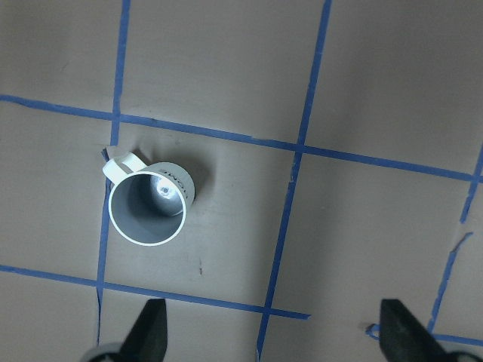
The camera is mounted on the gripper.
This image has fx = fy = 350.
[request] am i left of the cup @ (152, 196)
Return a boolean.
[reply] False
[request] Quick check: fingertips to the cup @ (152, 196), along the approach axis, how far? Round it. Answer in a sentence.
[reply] Moving straight along its axis, the tool tip reaches the level of the cup @ (152, 196) after 31 cm.
